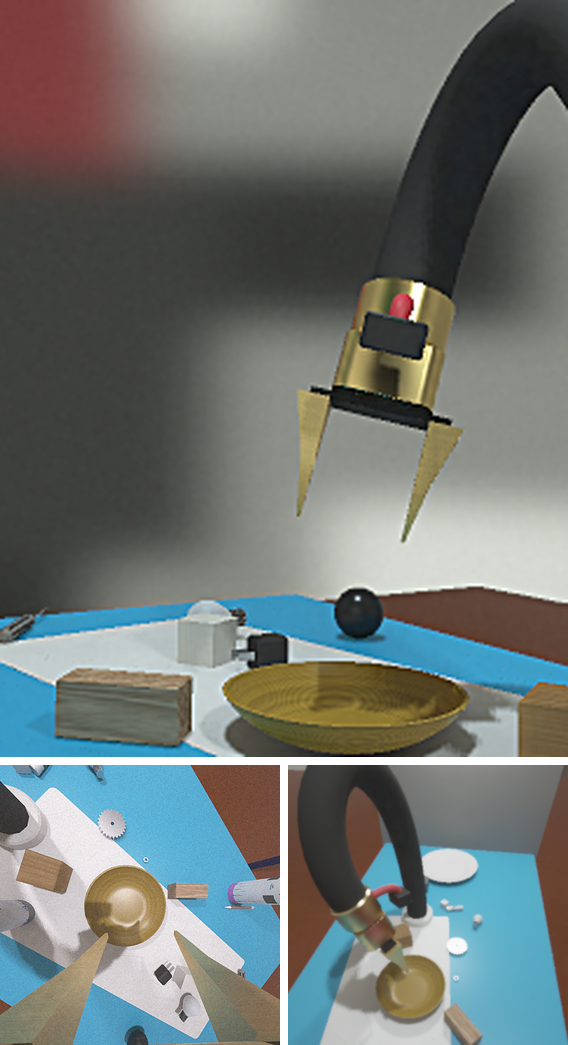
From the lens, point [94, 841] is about 21.9 centimeters away.
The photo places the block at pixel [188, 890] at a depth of 23.2 centimeters.
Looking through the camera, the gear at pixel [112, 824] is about 22.4 centimeters away.
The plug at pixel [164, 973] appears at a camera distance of 24.2 centimeters.
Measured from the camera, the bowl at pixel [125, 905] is 23.6 centimeters away.
